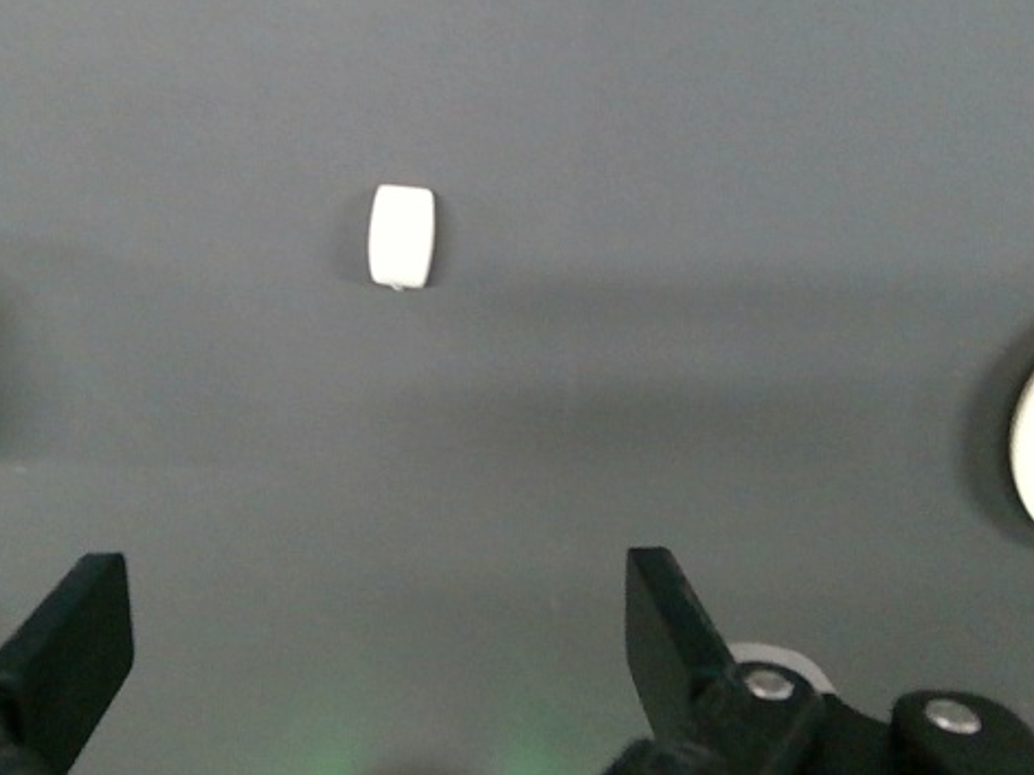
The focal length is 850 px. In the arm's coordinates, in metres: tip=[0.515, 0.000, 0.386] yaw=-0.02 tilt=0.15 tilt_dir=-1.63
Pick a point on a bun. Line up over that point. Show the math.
Bun: pixel (402, 238)
Spot straight below the gripper: (420, 245)
Gap right in the image ≈ -0.010 m
Gap up in the image ≈ 0.005 m
Image right, in the arm's axes = (cos(yaw), sin(yaw)) = (cos(-0.02), sin(-0.02)) = (1.000, -0.020)
Image up, in the arm's axes = (-sin(yaw), cos(yaw)) = (0.020, 1.000)
Move = gap right · image right + gap up · image up = -0.010 · (1.000, -0.020) + 0.005 · (0.020, 1.000) = (-0.010, 0.005) m
Target = tip + move = (0.515, 0.000) + (-0.010, 0.005) = (0.505, 0.005) m
Length of the move = √((-0.010)² + 0.005²) = 0.011 m
Lined up before the move (within 0.02 m)? 0.011 < 0.02, so yes
